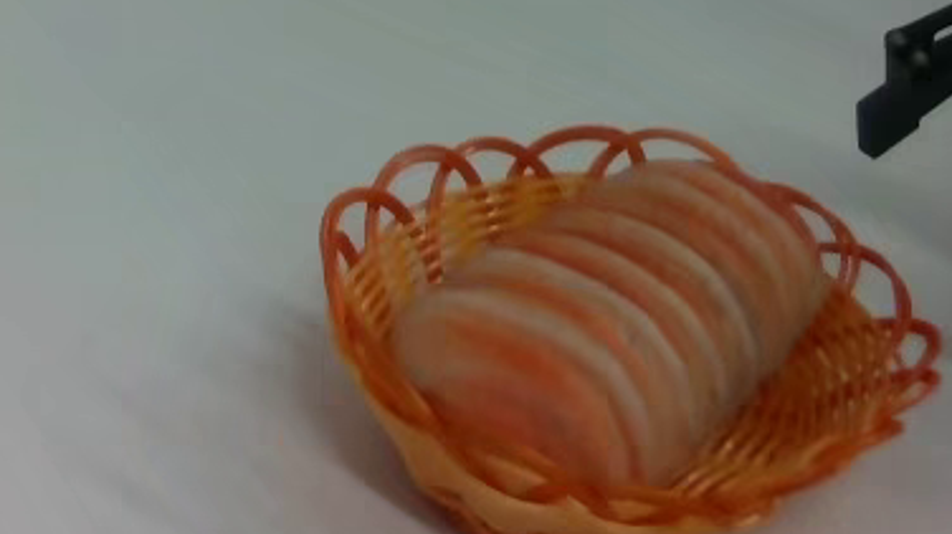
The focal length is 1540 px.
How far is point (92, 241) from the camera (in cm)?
39.4
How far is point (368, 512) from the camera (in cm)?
32.5
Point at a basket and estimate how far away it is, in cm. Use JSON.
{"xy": [859, 365], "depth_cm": 37.4}
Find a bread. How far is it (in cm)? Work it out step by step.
Pixel: (596, 345)
Opposite edges: (529, 225), (725, 421)
Apparent span = √((725 - 529)² + (421 - 225)²) = 277 px
Actual span ≈ 6.1 cm
Depth = focal length · actual span / apparent span = 1540 · 6.1 / 277 = 33.9 cm
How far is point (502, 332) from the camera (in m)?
0.322
